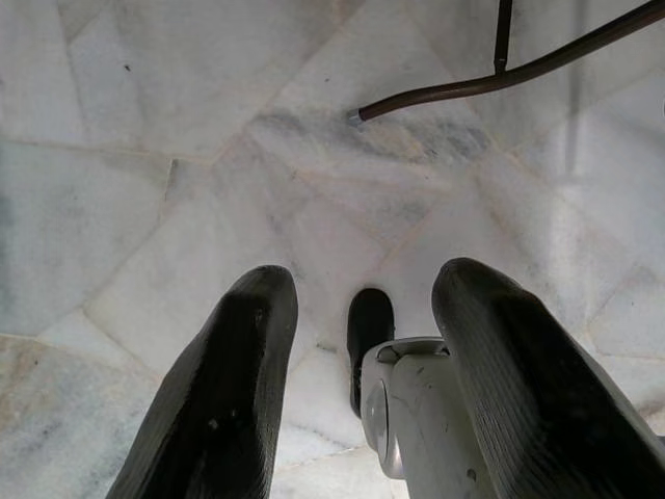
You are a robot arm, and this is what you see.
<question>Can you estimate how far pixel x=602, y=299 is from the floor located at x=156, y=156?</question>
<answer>approximately 74.8 cm</answer>
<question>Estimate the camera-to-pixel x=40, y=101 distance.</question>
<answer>approximately 68.9 cm</answer>
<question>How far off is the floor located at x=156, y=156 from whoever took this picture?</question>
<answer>approximately 68.0 cm</answer>
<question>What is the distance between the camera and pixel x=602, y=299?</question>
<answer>approximately 66.3 cm</answer>
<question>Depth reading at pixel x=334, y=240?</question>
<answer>approximately 66.6 cm</answer>
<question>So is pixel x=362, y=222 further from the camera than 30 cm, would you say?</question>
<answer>yes</answer>
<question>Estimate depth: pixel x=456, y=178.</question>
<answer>approximately 67.5 cm</answer>
